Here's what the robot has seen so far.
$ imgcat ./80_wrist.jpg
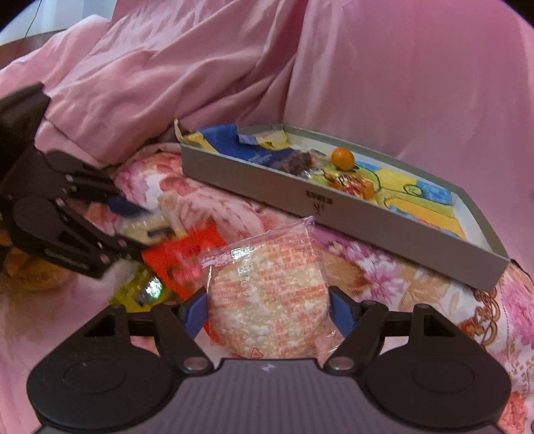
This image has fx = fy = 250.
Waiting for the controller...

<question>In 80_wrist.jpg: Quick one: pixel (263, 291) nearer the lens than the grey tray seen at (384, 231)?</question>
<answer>yep</answer>
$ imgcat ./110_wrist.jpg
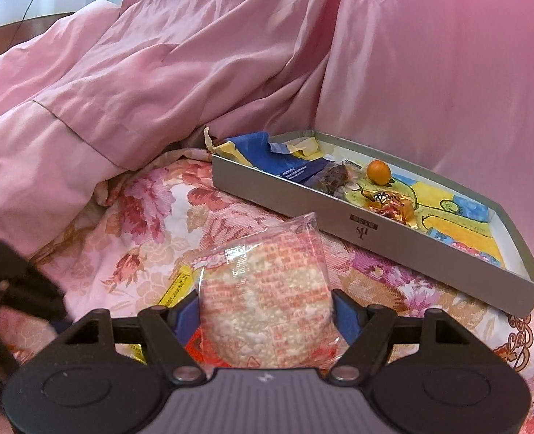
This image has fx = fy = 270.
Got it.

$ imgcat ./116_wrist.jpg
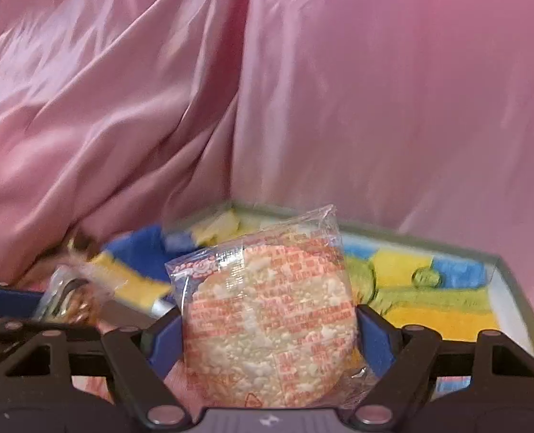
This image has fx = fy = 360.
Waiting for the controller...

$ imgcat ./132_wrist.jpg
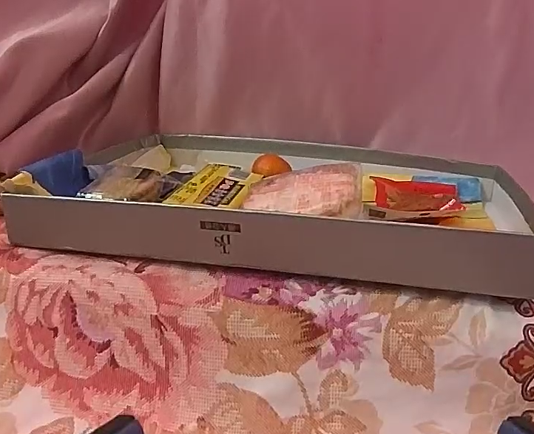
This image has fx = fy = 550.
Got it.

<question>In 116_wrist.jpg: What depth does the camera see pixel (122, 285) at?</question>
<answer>About 263 mm from the camera.</answer>
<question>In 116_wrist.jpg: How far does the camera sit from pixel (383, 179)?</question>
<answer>Somewhere near 388 mm.</answer>
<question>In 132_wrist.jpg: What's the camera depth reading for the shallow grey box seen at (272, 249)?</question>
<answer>Somewhere near 295 mm.</answer>
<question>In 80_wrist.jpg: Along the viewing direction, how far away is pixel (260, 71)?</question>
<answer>367 mm or so.</answer>
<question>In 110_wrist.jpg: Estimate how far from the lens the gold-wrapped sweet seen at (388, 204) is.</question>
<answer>264 mm from the camera.</answer>
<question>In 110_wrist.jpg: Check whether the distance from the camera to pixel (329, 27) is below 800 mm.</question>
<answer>yep</answer>
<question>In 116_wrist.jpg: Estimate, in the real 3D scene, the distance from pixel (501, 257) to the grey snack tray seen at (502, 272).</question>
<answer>roughly 25 mm</answer>
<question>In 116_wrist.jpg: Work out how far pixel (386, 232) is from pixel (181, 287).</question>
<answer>Straight line: 312 mm.</answer>
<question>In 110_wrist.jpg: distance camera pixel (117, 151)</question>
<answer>Roughly 275 mm from the viewpoint.</answer>
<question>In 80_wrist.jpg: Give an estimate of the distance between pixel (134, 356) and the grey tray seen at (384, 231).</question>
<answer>I'd say 179 mm.</answer>
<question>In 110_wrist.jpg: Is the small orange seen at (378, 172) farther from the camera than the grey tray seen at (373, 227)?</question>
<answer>yep</answer>
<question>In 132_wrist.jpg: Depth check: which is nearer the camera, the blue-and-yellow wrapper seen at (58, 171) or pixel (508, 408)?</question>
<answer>Should be pixel (508, 408).</answer>
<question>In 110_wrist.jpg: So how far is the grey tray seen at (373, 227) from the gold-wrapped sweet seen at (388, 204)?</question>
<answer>They're about 85 mm apart.</answer>
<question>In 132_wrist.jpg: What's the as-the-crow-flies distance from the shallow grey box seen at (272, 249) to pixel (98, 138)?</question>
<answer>The distance is about 294 mm.</answer>
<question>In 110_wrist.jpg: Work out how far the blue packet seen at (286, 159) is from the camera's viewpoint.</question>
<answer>Depth: 372 mm.</answer>
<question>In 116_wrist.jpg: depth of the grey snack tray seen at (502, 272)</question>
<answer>The grey snack tray seen at (502, 272) sits about 312 mm away.</answer>
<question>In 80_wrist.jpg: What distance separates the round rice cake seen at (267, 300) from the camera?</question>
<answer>Its depth is about 121 mm.</answer>
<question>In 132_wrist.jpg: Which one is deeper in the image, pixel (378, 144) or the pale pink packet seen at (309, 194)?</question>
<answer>pixel (378, 144)</answer>
